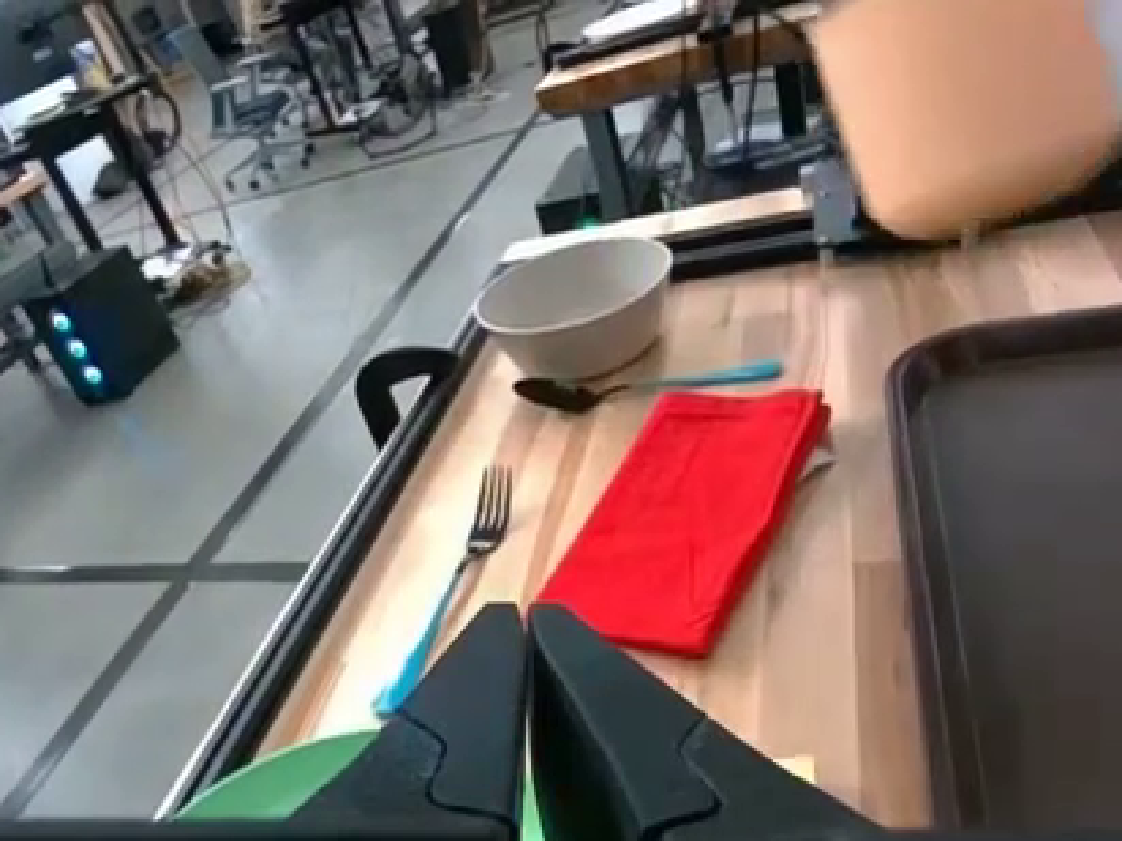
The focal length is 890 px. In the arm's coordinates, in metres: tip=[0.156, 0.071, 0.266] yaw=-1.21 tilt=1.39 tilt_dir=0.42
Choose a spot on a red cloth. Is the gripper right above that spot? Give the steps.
Red cloth: at (660, 559)
Spot straight below the gripper: below the image
Gap right in the image ≈ 0.031 m
Gap up in the image ≈ 0.343 m
Image right, in the arm's axes = (cos(yaw), sin(yaw)) = (cos(-1.21), sin(-1.21)) = (0.353, -0.936)
Image up, in the arm's axes = (-sin(yaw), cos(yaw)) = (0.936, 0.353)
Move = gap right × image right + gap up × image up = 0.031 × (0.353, -0.936) + 0.343 × (0.936, 0.353) = (0.332, 0.092) m
Goal = tip + move = (0.156, 0.071) + (0.332, 0.092) = (0.488, 0.163) m
Distance to move = √(0.332² + 0.092²) = 0.345 m
Lined up (within 0.02 m)? 0.345 ≥ 0.02, so no
